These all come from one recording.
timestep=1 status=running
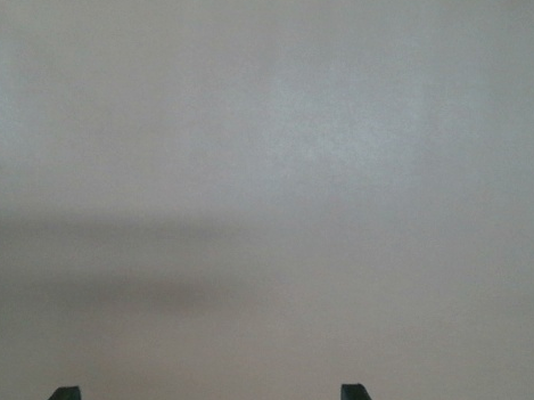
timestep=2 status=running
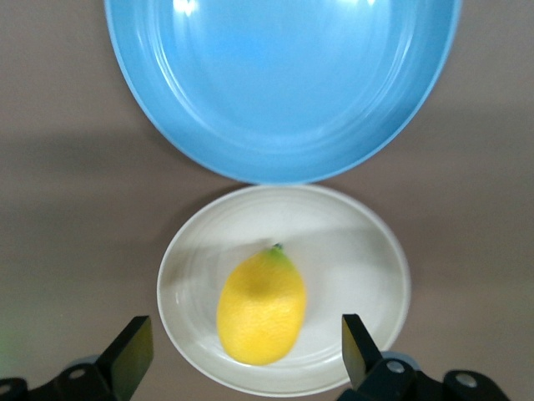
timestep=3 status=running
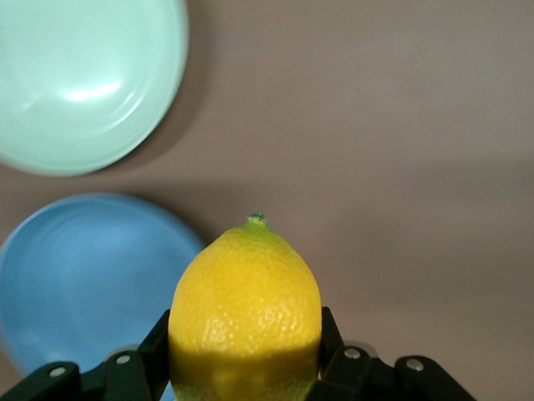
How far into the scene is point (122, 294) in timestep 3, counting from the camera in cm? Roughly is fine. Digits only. 28
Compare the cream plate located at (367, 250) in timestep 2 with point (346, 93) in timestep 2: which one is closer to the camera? point (346, 93) in timestep 2
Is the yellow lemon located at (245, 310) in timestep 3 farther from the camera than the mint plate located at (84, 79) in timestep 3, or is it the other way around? mint plate
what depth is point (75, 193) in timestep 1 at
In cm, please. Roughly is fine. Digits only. 58
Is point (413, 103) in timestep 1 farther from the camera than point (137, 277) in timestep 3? yes
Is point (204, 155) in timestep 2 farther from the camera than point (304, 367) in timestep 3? yes
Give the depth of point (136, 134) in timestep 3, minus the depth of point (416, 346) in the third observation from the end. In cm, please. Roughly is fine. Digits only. -36
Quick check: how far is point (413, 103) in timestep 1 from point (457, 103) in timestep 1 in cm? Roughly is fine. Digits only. 6
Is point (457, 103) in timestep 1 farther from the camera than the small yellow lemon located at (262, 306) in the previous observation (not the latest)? yes
